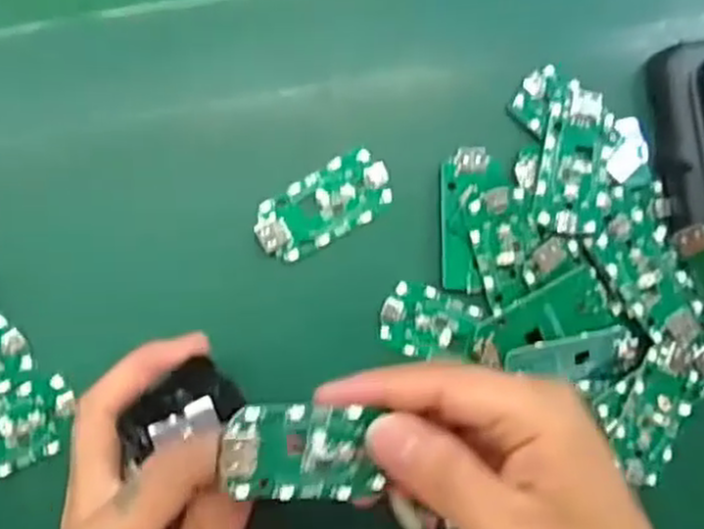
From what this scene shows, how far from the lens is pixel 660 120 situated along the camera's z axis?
1.166ft

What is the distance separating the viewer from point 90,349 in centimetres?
34.3

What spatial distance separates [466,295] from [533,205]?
0.167ft

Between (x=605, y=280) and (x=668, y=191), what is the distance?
0.181 ft

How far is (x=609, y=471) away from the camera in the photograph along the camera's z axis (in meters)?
0.26

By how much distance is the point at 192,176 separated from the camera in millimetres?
362

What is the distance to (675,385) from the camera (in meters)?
0.34

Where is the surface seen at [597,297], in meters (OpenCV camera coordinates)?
(0.111, 0.015, 0.338)

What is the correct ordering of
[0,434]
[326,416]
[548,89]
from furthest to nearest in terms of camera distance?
[548,89], [0,434], [326,416]

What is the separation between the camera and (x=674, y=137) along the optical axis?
35.1 cm

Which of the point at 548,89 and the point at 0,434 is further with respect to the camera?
the point at 548,89

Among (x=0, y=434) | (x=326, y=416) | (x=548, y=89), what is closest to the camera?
(x=326, y=416)

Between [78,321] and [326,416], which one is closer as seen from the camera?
[326,416]

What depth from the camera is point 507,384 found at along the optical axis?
0.25 metres

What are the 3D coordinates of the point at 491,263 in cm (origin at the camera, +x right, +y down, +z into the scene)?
(6.3, -0.1, 34.1)

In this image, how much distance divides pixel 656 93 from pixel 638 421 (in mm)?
154

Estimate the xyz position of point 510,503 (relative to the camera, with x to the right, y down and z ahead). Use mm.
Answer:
(52, 78, 245)

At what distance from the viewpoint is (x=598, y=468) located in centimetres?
25.5

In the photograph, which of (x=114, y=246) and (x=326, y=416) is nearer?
(x=326, y=416)

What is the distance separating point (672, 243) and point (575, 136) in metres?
0.07

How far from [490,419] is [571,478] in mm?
33

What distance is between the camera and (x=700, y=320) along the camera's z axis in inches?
14.02

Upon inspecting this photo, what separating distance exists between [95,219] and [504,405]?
21.0 centimetres
